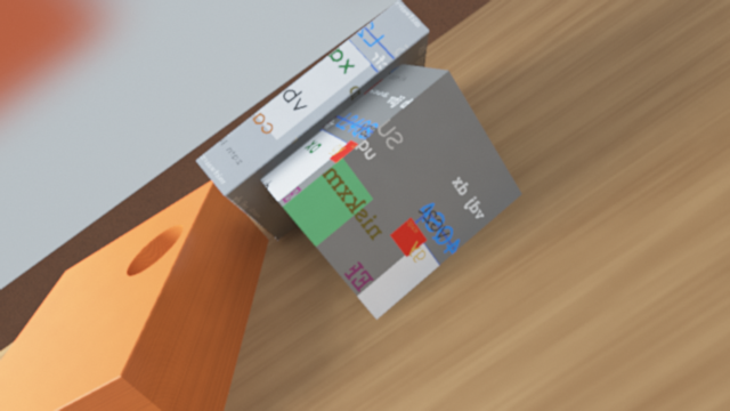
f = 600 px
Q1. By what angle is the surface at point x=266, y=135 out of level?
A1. 54 deg

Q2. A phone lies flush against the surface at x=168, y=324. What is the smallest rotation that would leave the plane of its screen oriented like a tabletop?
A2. 90 deg

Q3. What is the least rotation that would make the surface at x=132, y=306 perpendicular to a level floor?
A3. 90 deg

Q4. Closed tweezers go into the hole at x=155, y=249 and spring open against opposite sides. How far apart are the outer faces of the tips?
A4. 1.6 inches

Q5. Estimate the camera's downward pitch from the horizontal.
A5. 25 deg

